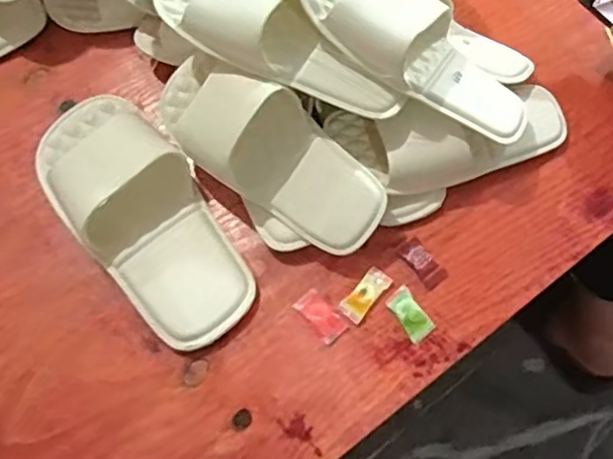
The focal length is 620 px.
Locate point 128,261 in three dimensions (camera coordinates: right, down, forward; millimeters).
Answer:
(-140, 21, 570)

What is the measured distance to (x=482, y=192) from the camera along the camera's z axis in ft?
1.851

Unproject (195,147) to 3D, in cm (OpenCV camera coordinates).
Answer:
(-8.7, -7.1, 53.6)

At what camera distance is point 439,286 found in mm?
537

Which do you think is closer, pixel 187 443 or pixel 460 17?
pixel 187 443

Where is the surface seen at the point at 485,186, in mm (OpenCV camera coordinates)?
(170, -40, 565)

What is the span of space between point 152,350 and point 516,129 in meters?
0.351

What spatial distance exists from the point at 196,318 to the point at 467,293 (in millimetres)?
221

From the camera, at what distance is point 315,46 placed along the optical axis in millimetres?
517

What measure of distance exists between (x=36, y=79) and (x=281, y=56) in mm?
283

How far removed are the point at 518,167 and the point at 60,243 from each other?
0.412m

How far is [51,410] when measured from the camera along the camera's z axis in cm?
54.7

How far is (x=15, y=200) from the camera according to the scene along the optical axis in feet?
2.009

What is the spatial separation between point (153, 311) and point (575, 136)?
1.333ft

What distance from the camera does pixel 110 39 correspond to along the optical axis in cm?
66.4

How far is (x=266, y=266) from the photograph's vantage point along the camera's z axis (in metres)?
0.566

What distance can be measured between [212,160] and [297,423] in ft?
0.710

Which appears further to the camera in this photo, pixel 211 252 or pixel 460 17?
pixel 460 17

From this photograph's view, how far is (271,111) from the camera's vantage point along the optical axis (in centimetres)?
51.8

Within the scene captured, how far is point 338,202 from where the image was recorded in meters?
0.532
